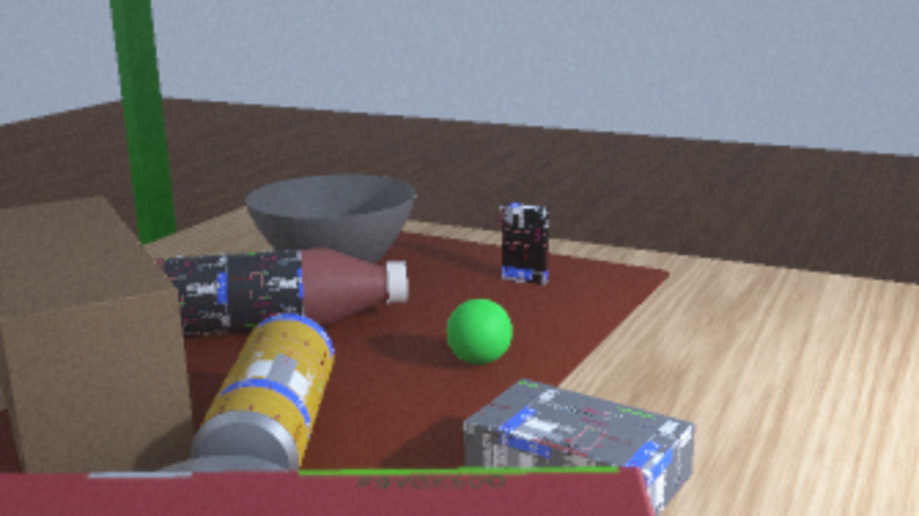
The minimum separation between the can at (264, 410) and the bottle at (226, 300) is 74 mm.
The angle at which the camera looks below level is 19 deg.
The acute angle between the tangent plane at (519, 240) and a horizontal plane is 90 deg.
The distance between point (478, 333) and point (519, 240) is 176 mm.
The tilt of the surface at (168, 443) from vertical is 0 deg.
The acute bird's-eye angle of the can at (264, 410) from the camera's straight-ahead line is 1 deg.
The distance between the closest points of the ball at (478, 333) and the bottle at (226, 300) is 60 mm.
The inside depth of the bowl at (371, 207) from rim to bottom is 66 mm.
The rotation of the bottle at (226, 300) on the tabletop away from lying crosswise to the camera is 9 deg.
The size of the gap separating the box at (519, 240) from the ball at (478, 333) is 131 mm.
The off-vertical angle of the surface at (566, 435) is 89 deg.
